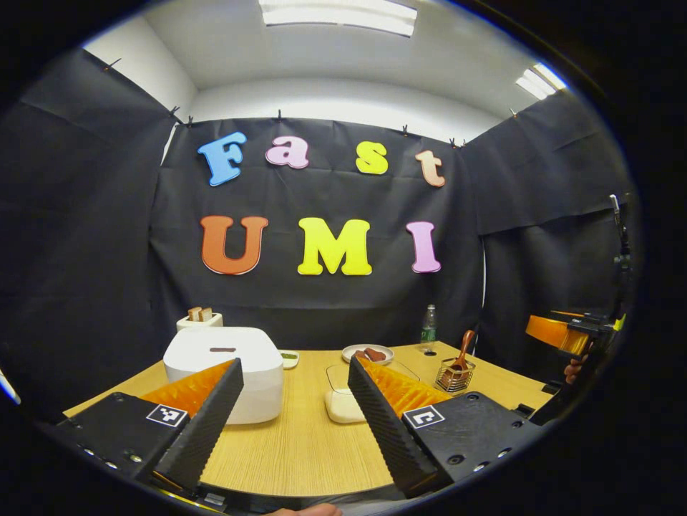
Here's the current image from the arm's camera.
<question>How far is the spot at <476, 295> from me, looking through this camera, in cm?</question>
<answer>106.3 centimeters</answer>
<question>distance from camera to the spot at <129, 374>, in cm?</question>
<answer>51.7 centimeters</answer>
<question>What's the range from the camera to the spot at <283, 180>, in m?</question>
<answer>0.999 meters</answer>
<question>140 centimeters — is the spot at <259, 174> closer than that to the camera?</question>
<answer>Yes</answer>
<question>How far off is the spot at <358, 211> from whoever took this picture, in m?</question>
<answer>1.057 meters</answer>
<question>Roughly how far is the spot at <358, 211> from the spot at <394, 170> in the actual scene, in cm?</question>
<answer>34.4 centimeters</answer>
